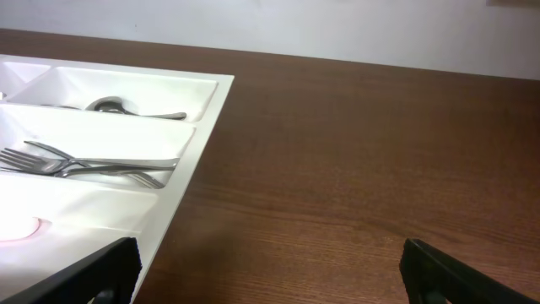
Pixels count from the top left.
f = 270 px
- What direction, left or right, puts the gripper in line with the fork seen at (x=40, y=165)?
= left
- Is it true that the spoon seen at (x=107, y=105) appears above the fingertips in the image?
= Yes.
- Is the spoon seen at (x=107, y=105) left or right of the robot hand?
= left
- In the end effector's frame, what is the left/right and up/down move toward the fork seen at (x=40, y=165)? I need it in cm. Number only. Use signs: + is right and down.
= -26.1, 7.2
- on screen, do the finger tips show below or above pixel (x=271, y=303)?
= Above.
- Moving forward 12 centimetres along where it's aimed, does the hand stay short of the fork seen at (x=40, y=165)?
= Yes.
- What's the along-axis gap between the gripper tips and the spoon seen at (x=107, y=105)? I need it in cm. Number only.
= 30.9
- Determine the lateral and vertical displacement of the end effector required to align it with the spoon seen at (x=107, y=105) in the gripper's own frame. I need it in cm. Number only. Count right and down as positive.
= -23.2, 3.1
